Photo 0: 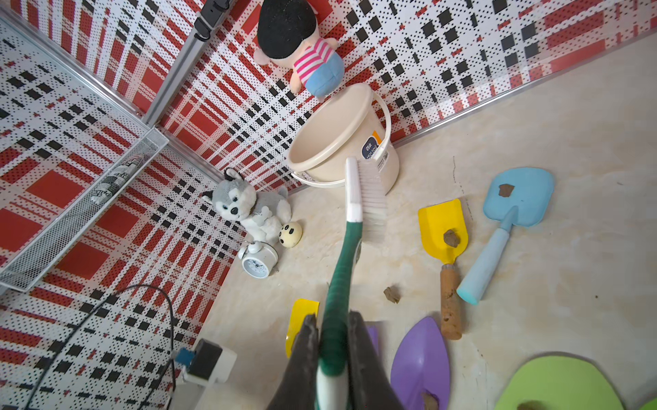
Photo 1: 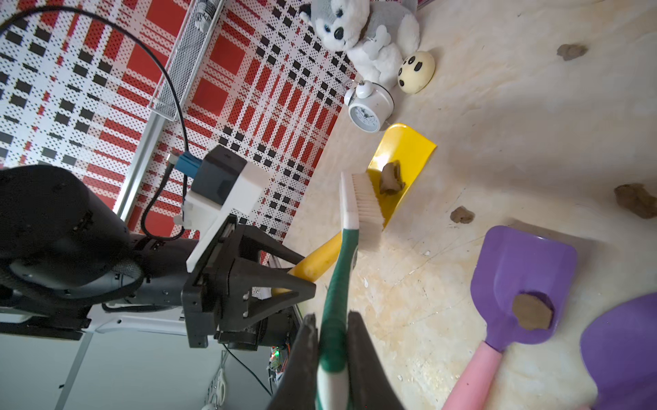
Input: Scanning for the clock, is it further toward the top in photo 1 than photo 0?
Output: yes
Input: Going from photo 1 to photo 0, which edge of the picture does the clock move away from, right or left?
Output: right
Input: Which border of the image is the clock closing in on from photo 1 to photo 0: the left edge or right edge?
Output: left edge
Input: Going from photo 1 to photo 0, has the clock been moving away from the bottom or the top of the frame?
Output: the top
